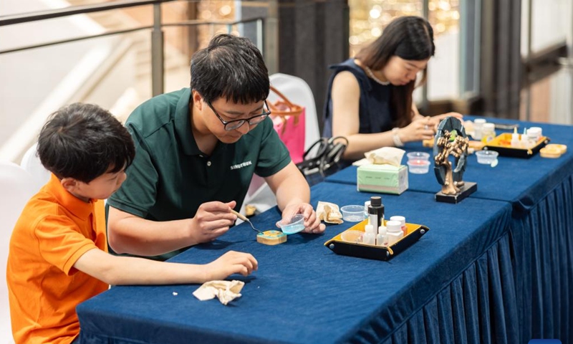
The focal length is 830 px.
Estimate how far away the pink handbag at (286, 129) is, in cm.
332.0
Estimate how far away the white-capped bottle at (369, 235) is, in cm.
197.2
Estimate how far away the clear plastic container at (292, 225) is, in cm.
212.3
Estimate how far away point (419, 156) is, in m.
2.928
